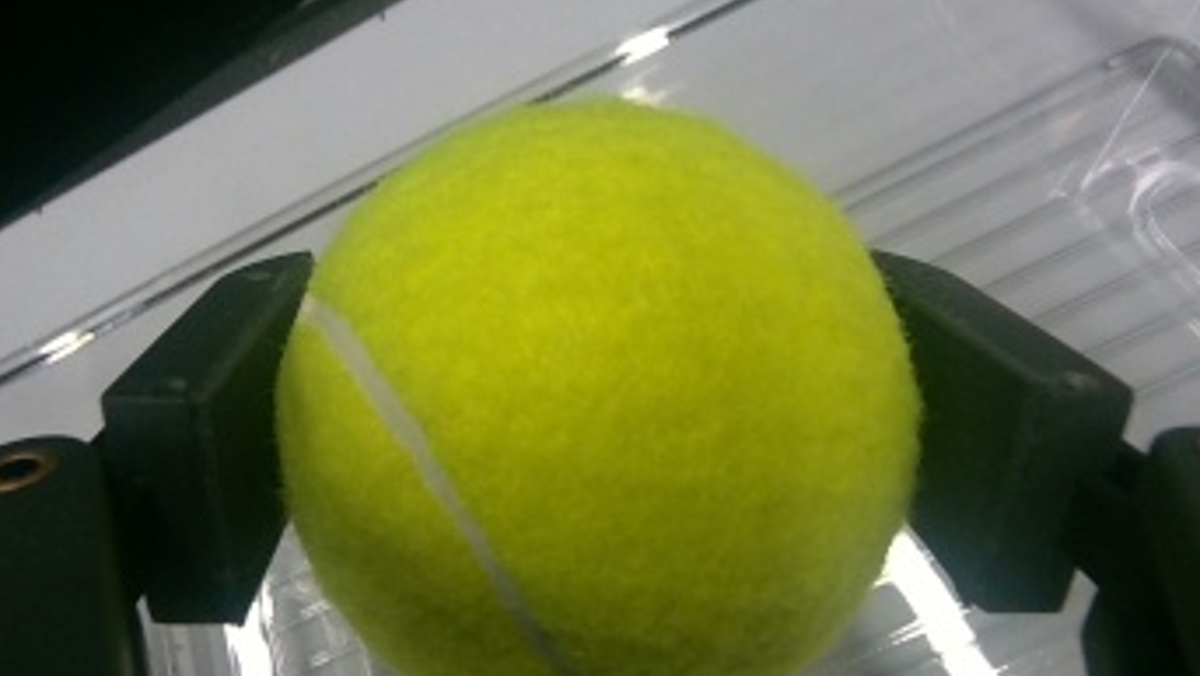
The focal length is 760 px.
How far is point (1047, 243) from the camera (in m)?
0.161
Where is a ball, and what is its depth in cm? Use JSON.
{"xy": [600, 404], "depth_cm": 6.3}
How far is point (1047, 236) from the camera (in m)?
0.162
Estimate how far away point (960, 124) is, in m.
0.177
